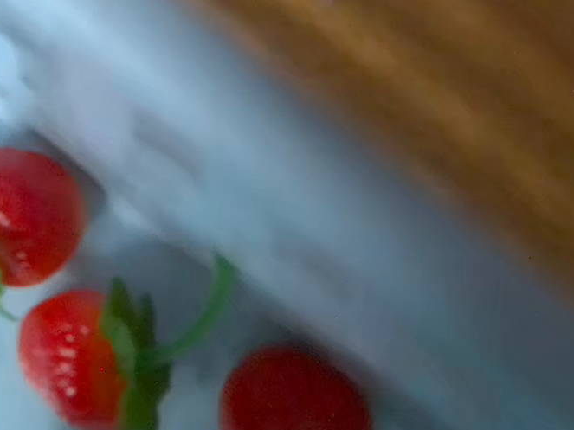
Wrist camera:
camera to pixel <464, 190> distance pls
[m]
That's 0.137 m.
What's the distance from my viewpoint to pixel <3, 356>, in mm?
103 mm or so.
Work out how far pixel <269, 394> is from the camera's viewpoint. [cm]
Looks like 11.1 cm.
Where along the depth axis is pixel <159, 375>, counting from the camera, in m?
Its depth is about 0.111 m.
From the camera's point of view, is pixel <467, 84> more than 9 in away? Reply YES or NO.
NO
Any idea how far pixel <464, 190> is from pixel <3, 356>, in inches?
3.9 in or so.
